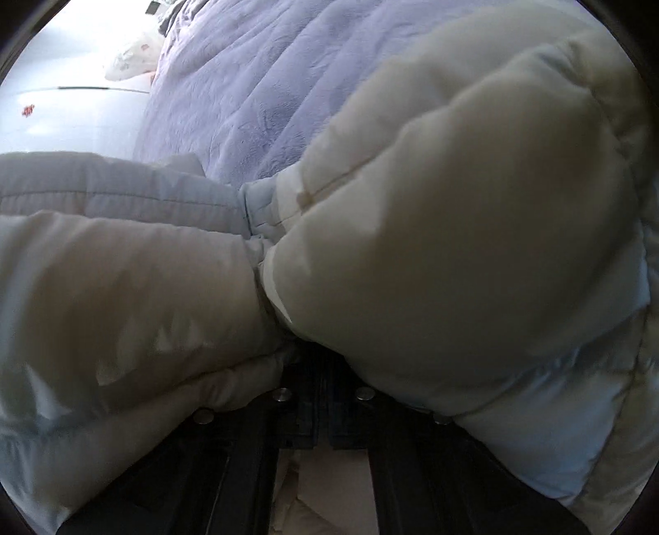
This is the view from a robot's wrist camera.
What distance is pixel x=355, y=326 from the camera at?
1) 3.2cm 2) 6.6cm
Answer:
2)
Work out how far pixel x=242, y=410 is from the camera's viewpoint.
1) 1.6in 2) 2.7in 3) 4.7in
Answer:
2)
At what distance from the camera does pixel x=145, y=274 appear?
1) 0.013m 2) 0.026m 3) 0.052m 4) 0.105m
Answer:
3)
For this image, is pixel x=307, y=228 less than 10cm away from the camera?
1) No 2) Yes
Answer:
2)
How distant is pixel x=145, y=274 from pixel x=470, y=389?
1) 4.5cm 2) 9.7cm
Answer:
2)
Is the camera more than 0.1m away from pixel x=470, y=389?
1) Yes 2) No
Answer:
2)
